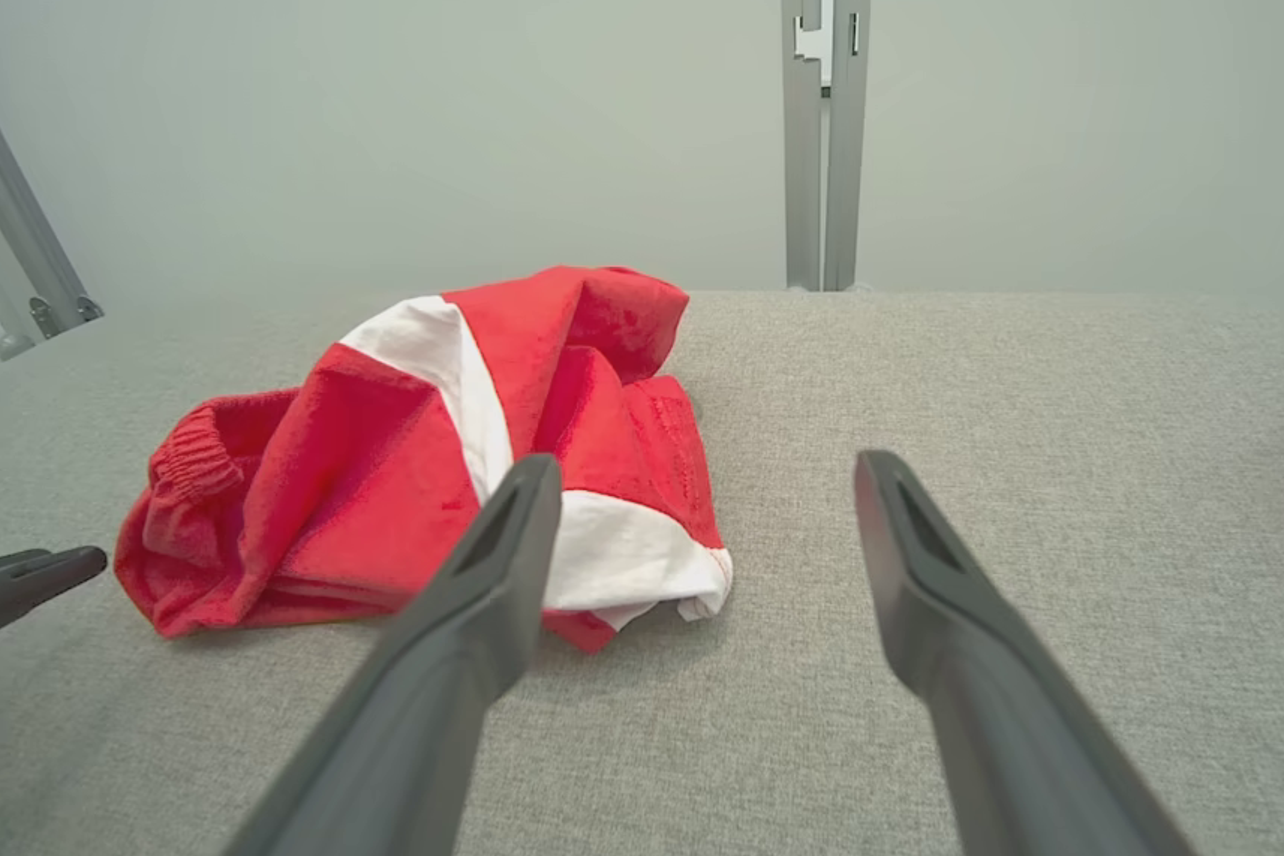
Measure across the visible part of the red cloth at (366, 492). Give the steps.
Physical span ≈ 21.4 cm
Opposite edges: (122, 532), (700, 439)
Span in the image = √((700 − 122)² + (532 − 439)²) = 585 px
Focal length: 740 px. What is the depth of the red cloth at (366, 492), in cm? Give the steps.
Distance = focal length × physical span / span in the image = 740 × 21.4 / 585 = 27.1 cm
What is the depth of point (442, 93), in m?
0.771
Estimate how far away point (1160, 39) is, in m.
0.619
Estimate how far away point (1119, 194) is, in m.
0.695
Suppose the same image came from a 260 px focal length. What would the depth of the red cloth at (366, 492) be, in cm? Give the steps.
Distance = focal length × physical span / span in the image = 260 × 21.4 / 585 = 9.5 cm
